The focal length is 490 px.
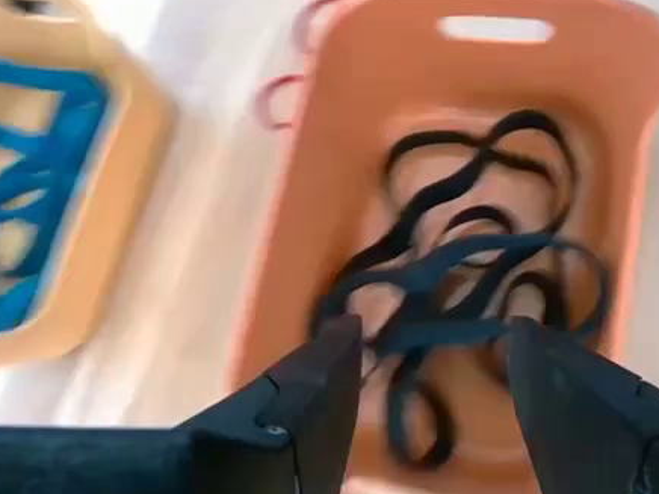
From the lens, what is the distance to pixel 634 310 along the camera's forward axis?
219mm

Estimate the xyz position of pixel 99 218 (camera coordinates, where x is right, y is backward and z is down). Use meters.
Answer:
(-0.123, -0.278, -0.015)

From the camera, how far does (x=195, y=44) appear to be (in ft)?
1.090

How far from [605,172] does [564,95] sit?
42 mm

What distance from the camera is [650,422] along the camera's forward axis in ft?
0.192

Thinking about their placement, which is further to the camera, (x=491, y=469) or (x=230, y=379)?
(x=491, y=469)

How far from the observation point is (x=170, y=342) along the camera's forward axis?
287 millimetres

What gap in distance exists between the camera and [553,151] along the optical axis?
0.237m

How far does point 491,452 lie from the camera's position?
0.220 metres

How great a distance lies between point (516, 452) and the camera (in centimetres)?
21.7

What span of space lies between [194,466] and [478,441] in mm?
210

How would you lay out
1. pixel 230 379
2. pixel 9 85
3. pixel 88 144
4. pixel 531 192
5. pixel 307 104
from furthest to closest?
pixel 9 85 → pixel 88 144 → pixel 531 192 → pixel 307 104 → pixel 230 379

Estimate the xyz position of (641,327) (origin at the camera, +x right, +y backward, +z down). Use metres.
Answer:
(0.148, -0.216, 0.038)

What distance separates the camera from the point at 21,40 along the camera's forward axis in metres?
0.319

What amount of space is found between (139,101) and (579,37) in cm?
22.7

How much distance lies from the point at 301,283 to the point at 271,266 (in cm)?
2.7

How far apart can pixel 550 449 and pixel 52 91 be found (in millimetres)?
361

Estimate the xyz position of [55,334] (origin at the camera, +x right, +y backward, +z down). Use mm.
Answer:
(-144, -273, 47)

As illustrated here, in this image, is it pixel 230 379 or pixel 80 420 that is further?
pixel 80 420

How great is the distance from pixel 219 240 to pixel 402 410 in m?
0.147

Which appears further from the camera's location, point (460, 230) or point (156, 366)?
point (156, 366)

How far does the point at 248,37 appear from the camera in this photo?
32.1cm

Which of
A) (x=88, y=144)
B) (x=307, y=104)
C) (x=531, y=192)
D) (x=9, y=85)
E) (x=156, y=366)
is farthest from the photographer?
(x=9, y=85)
